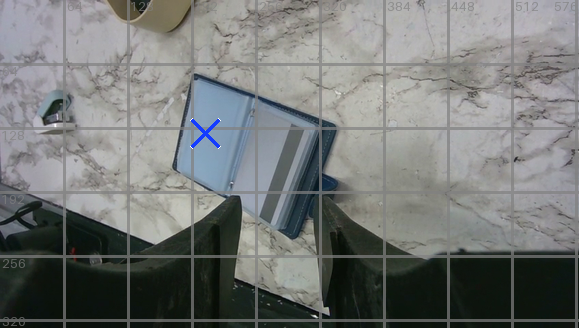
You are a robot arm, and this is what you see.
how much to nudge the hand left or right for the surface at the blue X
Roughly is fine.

75 millimetres to the left

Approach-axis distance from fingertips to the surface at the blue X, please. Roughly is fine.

124 millimetres

